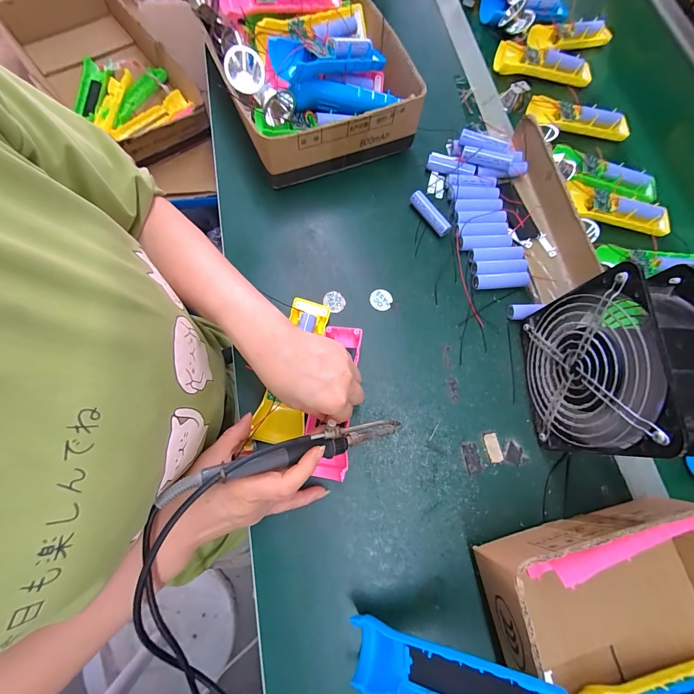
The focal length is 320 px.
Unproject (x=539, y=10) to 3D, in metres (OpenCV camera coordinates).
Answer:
(0.325, -0.569, 0.539)

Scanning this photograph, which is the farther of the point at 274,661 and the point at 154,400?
the point at 274,661

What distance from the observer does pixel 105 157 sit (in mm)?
253

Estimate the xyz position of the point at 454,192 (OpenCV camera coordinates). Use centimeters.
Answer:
(14.3, -20.6, 42.5)

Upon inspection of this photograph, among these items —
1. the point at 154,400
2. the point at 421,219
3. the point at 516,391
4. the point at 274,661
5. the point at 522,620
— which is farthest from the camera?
the point at 421,219

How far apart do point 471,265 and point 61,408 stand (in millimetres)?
406

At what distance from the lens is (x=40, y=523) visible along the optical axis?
15.4 centimetres

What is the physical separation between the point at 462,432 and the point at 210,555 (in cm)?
33.7

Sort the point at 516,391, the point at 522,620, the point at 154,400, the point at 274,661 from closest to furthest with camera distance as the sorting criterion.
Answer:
the point at 154,400, the point at 522,620, the point at 274,661, the point at 516,391

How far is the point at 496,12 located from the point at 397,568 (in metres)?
0.824

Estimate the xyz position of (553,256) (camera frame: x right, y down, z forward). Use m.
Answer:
(0.267, -0.117, 0.411)

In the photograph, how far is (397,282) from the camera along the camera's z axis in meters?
0.390

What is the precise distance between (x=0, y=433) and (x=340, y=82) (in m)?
0.460

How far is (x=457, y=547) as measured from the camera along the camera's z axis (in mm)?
313

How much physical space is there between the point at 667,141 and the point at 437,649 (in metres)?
1.059

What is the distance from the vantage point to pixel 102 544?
17.7 cm

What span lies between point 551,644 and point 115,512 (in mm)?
363

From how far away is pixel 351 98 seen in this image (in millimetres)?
394

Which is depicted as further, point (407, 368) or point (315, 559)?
point (407, 368)

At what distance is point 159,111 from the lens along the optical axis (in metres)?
0.638

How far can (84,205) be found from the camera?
7.35 inches

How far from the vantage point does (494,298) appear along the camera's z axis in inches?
15.59

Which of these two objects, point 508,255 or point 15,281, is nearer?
point 15,281
